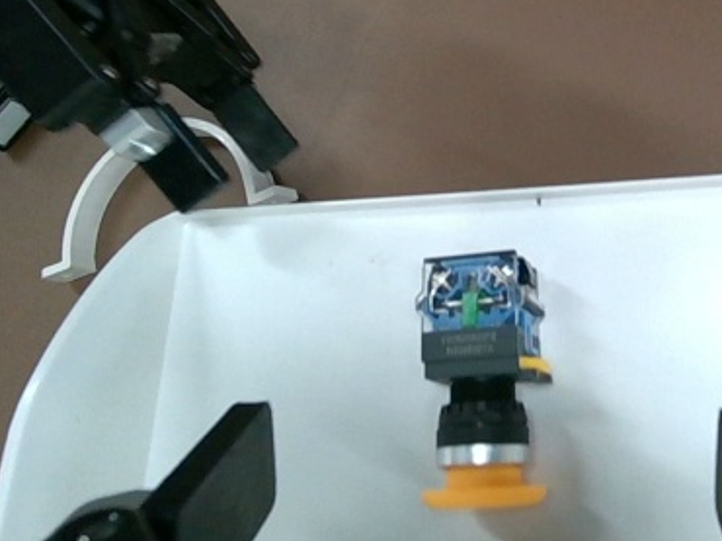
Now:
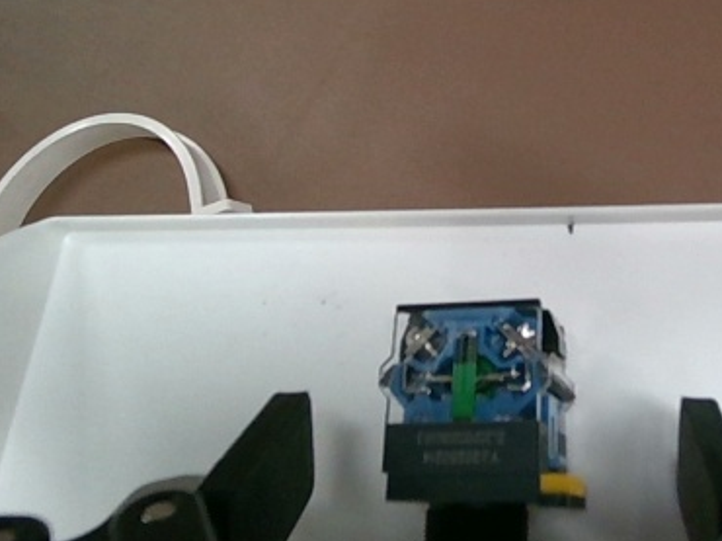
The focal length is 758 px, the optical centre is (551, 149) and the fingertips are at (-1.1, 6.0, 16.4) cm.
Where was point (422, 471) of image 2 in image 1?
[446, 359]
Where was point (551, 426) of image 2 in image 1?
[526, 330]
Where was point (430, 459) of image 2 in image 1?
[450, 352]
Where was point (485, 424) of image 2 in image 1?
[484, 329]
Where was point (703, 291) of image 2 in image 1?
[628, 241]
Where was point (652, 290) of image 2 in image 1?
[594, 240]
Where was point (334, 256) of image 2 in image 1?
[378, 229]
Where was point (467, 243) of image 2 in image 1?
[468, 214]
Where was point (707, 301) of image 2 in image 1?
[630, 247]
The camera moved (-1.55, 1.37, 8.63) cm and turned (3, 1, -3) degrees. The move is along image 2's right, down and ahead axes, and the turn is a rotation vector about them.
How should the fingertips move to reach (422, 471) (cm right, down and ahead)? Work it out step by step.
Same point in image 1: (446, 359)
Lens distortion: small
With the camera's turn undone = (446, 359) rotated by (-3, -1, 3) degrees = (419, 397)
Shift in y = 397 - 471 = -74 px
Pixels from centre = 397 - 149 = 248 px
Depth = (focal length * move down - pixels from centre * move ahead) / shift = (758 * 1.37 - 248 * 8.63) / (-74) = (1038.46 - 2140.24) / (-74) = -1101.78 / (-74) = 14.9 cm
Right of the camera = (x - centre x) * depth / focal length = (422 - 551) * 14.9 / 758 = -2.5 cm
Down from the camera = (y - centre y) * depth / focal length = (471 - 149) * 14.9 / 758 = 6.3 cm
Offset = (right, down, depth) - fingertips = (-2.5, 6.3, 14.9) - (-1.1, 6.0, 16.4) = (-1.4, 0.3, -1.5) cm
Would closing now pinch that exact spot? yes
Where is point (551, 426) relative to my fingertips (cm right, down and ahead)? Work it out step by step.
Same point in image 1: (526, 330)
Lens distortion: small
With the camera's turn undone = (526, 330) rotated by (-3, -1, 3) degrees = (502, 371)
Shift in y = 371 - 426 = -55 px
Pixels from centre = 371 - 149 = 222 px
Depth = (focal length * move down - pixels from centre * move ahead) / shift = (758 * 1.37 - 222 * 8.63) / (-55) = (1038.46 - 1915.86) / (-55) = -877.4 / (-55) = 16.0 cm
Right of the camera = (x - centre x) * depth / focal length = (551 - 551) * 16.0 / 758 = 0.0 cm
Down from the camera = (y - centre y) * depth / focal length = (426 - 149) * 16.0 / 758 = 5.8 cm
Offset = (right, down, depth) - fingertips = (0.0, 5.8, 16.0) - (-1.1, 6.0, 16.4) = (1.1, -0.2, -0.4) cm
Would closing now pinch that exact spot? yes
